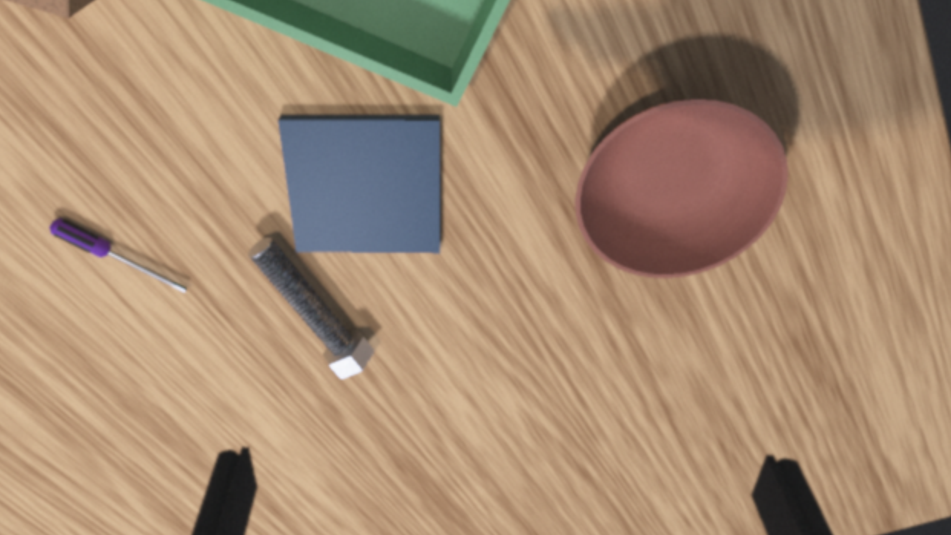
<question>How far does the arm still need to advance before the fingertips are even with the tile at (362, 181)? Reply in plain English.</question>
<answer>The forward distance from the fingertips along the gripper's axis to the tile at (362, 181) is 31.5cm.</answer>
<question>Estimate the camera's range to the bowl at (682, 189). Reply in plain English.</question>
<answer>The distance from the camera to the bowl comes out to 45.5cm.</answer>
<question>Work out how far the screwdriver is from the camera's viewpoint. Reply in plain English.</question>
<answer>From the viewpoint of this photo, the screwdriver is 48.6cm away.</answer>
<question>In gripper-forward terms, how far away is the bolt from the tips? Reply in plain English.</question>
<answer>Along the gripper's pointing direction, the bolt lies ahead of the fingertips by 30.1cm.</answer>
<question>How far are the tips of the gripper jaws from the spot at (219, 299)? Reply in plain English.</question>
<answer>The gap from the gripper tips to the spot at (219, 299) is around 43.5cm.</answer>
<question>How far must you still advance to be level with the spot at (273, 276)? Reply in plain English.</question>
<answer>Along where the gripper points, the separation between its tips and the spot at (273, 276) is 30.0cm.</answer>
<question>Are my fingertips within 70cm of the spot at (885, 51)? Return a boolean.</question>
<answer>true</answer>
